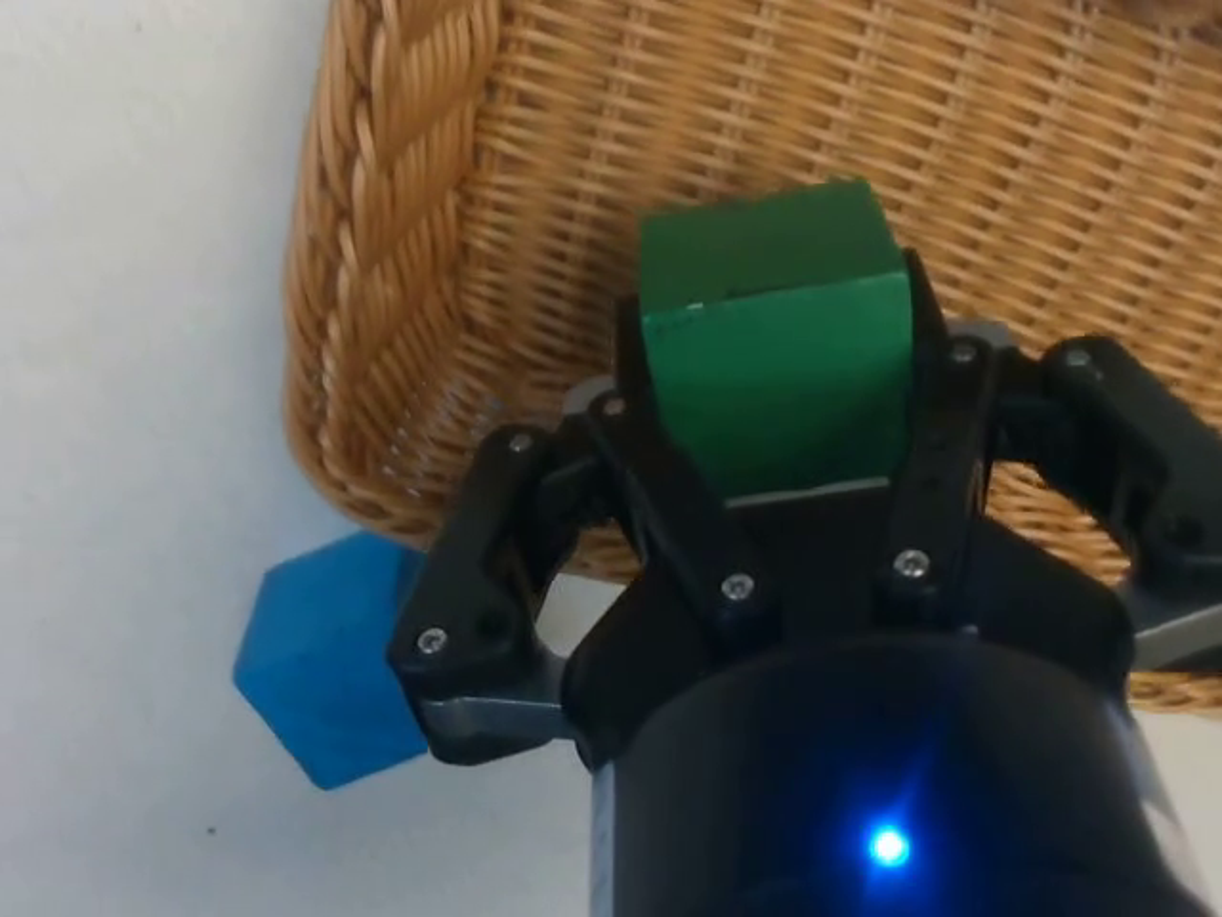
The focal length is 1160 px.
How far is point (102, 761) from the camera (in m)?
0.390
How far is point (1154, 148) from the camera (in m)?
0.295
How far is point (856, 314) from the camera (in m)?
0.186
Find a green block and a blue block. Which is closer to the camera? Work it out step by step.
Green block: at (749, 367), depth ≈ 19.2 cm
Blue block: at (312, 669), depth ≈ 31.5 cm
Comparison: 19.2 < 31.5
Closer to the camera: green block
